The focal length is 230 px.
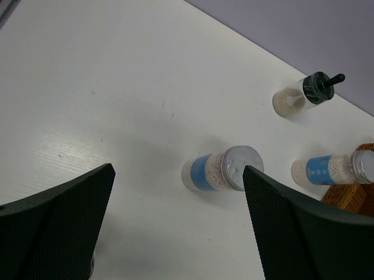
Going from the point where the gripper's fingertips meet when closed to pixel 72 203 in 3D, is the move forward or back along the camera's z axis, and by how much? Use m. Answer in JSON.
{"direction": "back", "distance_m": 0.052}

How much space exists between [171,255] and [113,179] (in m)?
0.272

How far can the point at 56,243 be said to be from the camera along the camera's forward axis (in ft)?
0.283

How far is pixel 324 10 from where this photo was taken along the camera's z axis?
1.452ft

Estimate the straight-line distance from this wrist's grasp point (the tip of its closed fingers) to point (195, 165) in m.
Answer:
0.216

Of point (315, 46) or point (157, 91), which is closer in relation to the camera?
point (157, 91)

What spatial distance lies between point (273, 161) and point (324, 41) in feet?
0.965

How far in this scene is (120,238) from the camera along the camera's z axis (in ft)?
1.137

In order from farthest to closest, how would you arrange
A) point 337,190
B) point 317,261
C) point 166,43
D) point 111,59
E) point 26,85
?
point 337,190
point 166,43
point 111,59
point 26,85
point 317,261

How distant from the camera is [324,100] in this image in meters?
0.435

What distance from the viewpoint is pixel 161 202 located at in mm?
380

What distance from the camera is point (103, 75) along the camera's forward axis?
0.385 meters

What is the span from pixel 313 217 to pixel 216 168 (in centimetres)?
22.6

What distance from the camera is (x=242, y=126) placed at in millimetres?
475

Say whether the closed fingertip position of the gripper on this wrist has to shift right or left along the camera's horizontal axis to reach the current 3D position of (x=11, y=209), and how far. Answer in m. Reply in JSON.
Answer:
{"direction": "left", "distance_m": 0.051}

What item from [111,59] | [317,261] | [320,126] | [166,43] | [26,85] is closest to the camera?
[317,261]

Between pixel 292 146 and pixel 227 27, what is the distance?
1.029 feet

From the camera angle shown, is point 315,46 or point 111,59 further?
point 315,46

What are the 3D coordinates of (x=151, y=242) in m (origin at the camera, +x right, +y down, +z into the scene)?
(-0.055, 0.161, 0.362)

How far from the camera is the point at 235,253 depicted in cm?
41.4

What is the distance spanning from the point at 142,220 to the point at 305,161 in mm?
356

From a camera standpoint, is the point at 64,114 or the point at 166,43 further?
the point at 166,43

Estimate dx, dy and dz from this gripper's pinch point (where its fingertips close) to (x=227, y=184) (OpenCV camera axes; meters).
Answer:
(0.057, 0.036, 0.135)

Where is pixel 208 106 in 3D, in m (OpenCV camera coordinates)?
(0.044, -0.070, 0.452)

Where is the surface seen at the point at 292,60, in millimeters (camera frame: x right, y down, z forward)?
(271, -206, 576)

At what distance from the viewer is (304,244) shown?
73 millimetres

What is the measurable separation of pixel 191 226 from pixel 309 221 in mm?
345
